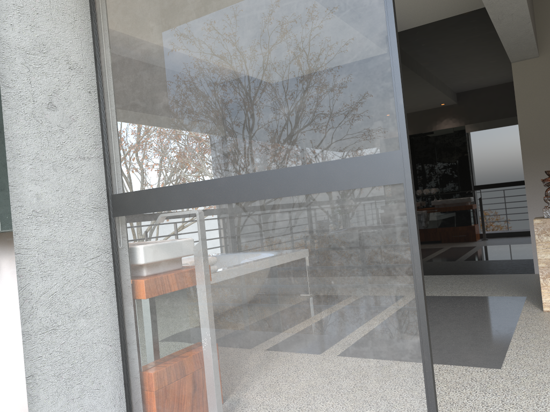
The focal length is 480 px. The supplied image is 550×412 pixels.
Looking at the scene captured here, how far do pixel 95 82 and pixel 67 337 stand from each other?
40.5 inches

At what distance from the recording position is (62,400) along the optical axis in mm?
1732

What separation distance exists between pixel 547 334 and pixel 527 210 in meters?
2.50

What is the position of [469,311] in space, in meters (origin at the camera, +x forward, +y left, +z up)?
(3.81, -1.56, -0.88)

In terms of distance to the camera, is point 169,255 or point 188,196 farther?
point 169,255

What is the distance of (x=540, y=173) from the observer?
16.8 feet

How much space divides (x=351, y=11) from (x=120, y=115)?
6.87ft

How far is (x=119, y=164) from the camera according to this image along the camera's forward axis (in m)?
3.37

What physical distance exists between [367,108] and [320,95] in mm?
337

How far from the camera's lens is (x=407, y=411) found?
10.6 ft

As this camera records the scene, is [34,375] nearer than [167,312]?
Yes

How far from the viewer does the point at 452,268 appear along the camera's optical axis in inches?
221

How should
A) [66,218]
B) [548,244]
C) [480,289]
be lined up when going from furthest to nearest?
[480,289], [548,244], [66,218]

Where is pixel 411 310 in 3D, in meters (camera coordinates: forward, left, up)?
(2.40, -0.69, -0.55)

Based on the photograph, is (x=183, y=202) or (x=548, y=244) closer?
(x=183, y=202)

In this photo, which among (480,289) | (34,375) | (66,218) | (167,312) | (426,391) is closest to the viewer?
(426,391)

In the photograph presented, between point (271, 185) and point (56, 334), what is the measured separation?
0.97 metres

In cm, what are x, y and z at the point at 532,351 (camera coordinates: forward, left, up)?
(274, -148, -87)

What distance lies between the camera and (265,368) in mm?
2284

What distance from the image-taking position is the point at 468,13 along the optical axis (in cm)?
543

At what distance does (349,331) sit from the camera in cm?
229

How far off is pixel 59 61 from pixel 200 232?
4.58 feet

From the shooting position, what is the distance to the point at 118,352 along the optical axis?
196cm
